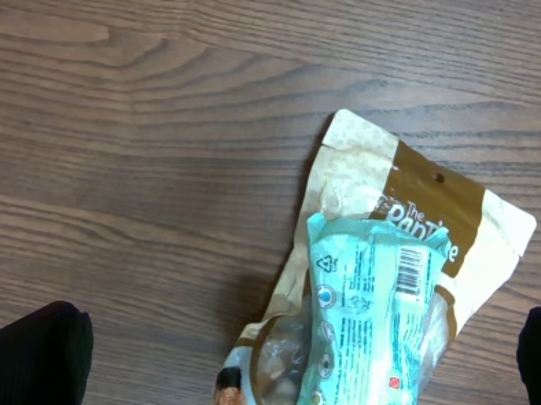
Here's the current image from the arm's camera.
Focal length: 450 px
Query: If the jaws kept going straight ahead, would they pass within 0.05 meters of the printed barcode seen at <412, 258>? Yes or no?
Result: No
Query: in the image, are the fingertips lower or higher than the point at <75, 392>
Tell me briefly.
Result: In the image, the fingertips appear higher than the point at <75, 392>.
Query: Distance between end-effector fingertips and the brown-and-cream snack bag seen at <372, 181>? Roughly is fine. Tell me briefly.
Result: About 0.17 meters from the brown-and-cream snack bag seen at <372, 181>.
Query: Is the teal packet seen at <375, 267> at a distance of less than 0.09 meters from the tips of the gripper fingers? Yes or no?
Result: No
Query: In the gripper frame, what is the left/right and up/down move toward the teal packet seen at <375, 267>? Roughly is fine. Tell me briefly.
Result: It's 0.04 meters right and 0.08 meters down.
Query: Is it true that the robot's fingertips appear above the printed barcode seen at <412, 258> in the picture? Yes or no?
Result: No.
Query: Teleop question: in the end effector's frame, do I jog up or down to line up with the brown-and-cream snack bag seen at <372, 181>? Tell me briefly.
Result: You'd move down.
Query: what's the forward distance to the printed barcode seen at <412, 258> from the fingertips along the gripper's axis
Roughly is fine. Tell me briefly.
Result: Close to 0.13 meters.
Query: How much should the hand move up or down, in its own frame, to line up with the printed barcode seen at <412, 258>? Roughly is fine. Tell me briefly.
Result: Shift 0.08 meters down.
